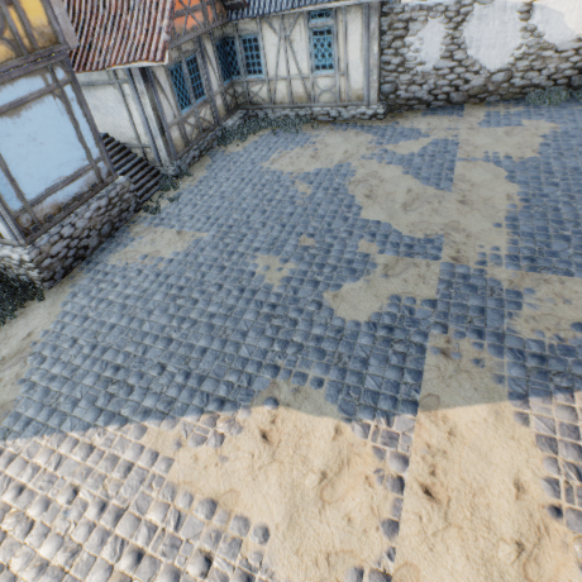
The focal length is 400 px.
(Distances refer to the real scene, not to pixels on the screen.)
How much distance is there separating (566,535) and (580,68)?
12976 millimetres

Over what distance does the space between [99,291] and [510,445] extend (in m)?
7.41

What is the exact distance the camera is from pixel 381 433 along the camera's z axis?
539 centimetres

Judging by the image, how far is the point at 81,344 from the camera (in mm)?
7088

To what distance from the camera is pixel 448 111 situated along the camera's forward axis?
1266 cm

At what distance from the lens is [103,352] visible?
22.6ft

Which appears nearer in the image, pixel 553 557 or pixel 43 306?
pixel 553 557

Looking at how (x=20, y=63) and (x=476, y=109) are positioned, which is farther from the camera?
(x=476, y=109)

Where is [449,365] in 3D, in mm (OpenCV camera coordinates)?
(2202, 1008, 6021)

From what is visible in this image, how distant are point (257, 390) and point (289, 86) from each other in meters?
11.1

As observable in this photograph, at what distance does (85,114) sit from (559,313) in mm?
9989

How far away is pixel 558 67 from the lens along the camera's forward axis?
12.0 m

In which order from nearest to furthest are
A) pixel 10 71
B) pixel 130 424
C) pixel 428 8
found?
1. pixel 130 424
2. pixel 10 71
3. pixel 428 8

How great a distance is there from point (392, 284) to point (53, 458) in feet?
19.4

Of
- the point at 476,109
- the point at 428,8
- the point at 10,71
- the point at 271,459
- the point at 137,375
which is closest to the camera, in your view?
the point at 271,459

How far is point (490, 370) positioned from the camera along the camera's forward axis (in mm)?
5898

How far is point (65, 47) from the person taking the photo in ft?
25.8

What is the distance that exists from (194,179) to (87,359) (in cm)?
653

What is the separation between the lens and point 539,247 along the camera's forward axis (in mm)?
7606

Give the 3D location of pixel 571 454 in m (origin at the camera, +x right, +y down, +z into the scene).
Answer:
(3.11, 1.81, 5.01)

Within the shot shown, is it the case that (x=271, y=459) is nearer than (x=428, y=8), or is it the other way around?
(x=271, y=459)

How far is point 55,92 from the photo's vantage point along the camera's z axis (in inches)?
309

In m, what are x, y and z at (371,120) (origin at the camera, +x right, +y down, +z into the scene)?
(2.57, -5.55, 12.97)
